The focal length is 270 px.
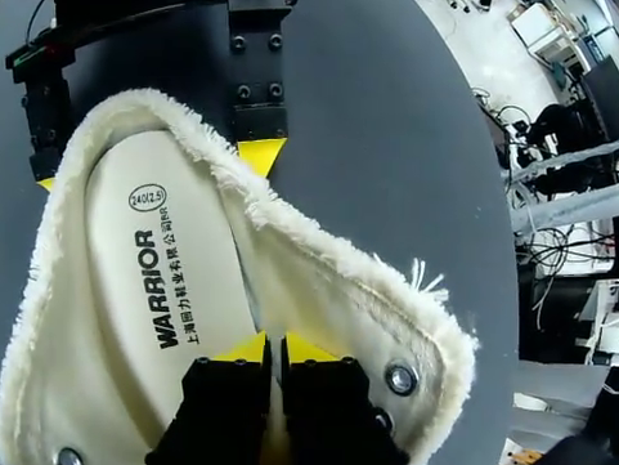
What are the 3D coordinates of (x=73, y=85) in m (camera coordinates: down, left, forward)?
(-0.101, 0.152, 0.109)

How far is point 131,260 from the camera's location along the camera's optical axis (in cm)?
9.5

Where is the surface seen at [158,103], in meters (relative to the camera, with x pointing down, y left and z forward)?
(-0.050, 0.056, 0.085)

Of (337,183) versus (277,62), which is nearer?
(277,62)

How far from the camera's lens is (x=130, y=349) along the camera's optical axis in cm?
9.0

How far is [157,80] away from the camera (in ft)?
0.412

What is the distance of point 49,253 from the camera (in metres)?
0.057

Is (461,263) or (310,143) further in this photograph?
(461,263)

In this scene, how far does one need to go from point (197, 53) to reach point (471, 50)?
7.337 ft

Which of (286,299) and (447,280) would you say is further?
(447,280)

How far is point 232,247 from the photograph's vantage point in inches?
4.27

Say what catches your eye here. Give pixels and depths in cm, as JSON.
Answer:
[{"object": "printed insole", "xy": [153, 281], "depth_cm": 9.8}, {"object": "fleecy tongue", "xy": [249, 263], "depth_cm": 10.8}]

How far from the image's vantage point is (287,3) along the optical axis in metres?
0.074

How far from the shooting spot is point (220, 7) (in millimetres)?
142

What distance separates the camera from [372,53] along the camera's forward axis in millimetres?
169

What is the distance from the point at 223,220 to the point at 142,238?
0.036m

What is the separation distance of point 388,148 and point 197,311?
139mm

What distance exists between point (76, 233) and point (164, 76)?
10.8 cm
